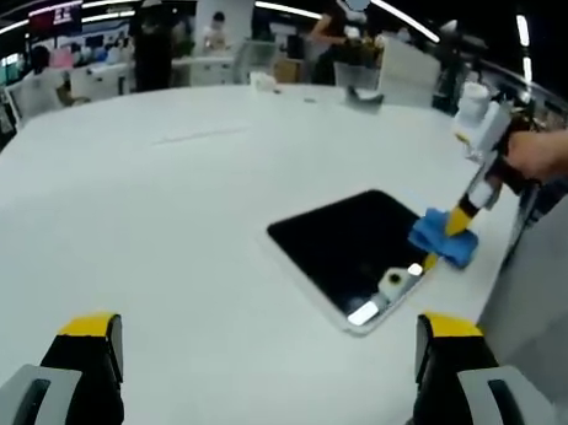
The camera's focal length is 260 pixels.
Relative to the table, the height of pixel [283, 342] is 0mm.
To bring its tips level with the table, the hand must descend 90mm.
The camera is 202mm above the table.
